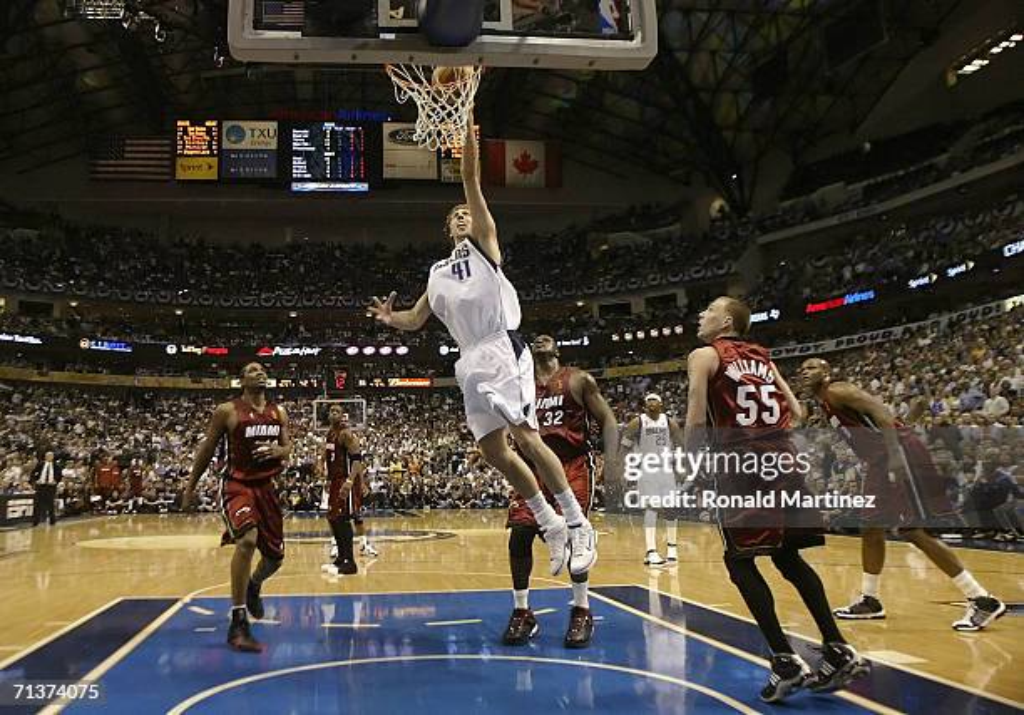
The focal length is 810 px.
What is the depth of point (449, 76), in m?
5.971
